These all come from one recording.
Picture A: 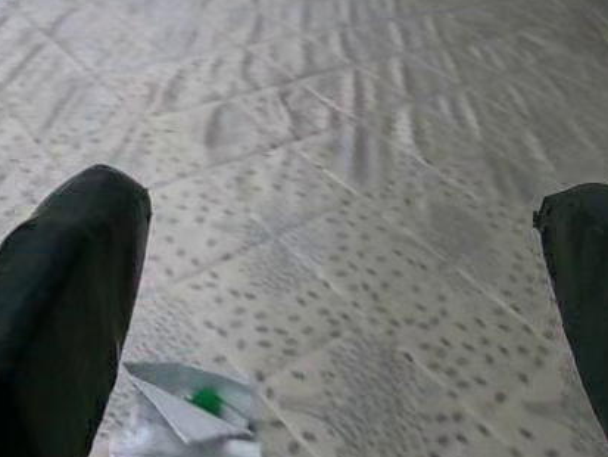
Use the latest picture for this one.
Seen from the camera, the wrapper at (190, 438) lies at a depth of 0.32 m.
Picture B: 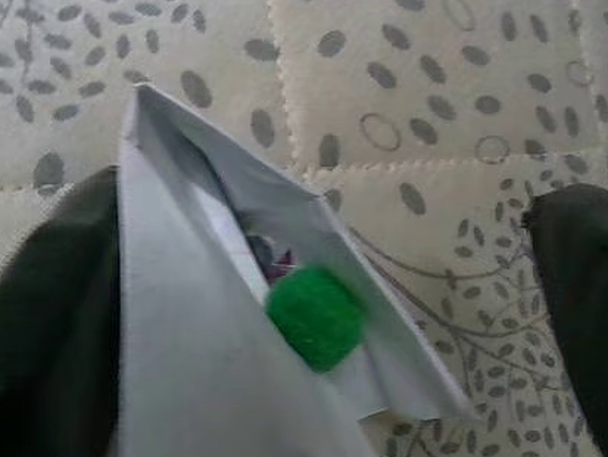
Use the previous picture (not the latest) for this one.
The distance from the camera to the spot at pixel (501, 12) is 1.00 m.
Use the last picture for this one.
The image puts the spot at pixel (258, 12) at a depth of 0.14 m.
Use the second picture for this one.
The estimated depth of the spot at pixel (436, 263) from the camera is 0.15 m.
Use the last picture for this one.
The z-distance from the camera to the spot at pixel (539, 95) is 0.17 m.
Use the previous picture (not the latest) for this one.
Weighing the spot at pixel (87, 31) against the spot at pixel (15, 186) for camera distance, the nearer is the spot at pixel (15, 186).
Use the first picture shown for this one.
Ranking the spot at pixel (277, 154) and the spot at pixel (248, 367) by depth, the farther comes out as the spot at pixel (277, 154).
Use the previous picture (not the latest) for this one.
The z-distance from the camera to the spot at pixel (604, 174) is 0.65 m.
